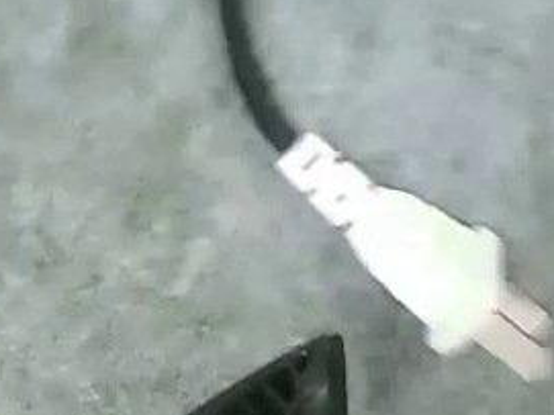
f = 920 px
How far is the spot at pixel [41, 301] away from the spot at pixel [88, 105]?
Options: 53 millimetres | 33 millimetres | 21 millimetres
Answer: 33 millimetres
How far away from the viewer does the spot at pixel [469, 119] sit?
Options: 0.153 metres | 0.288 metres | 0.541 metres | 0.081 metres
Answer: 0.153 metres
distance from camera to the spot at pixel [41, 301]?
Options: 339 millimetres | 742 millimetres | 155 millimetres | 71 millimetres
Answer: 155 millimetres
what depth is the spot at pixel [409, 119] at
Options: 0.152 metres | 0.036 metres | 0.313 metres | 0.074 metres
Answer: 0.152 metres
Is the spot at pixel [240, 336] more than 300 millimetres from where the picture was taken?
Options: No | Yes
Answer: No
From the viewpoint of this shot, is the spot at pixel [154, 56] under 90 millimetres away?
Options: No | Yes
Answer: No
